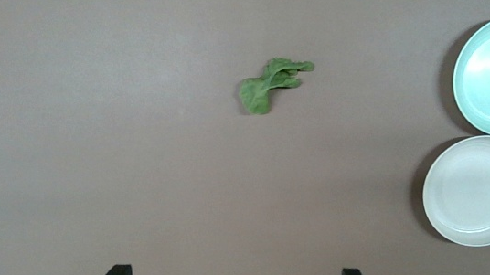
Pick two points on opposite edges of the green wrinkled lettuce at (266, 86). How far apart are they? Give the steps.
Real size ≈ 11.2 cm
Opposite edges: (244, 106), (295, 62)
Apparent size = √((295 − 244)² + (106 − 62)²) = 67 px
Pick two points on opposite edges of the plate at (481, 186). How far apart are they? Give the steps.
Real size ≈ 19.6 cm
Opposite edges: (481, 136), (481, 245)
Apparent size = 245 − 136 = 109 px
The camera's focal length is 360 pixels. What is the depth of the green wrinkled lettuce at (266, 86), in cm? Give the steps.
Depth = focal length × real size ÷ apparent size = 360 × 11.2 ÷ 67 = 60.2 cm
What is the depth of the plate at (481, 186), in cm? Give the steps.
Depth = focal length × real size ÷ apparent size = 360 × 19.6 ÷ 109 = 64.7 cm
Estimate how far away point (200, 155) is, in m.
0.635
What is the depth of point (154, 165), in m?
0.641
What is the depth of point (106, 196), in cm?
65.2
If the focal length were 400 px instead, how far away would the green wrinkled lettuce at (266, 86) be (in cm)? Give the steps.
Depth = focal length × real size ÷ apparent size = 400 × 11.2 ÷ 67 = 66.9 cm
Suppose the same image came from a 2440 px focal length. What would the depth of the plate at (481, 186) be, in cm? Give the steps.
Depth = focal length × real size ÷ apparent size = 2440 × 19.6 ÷ 109 = 438.8 cm
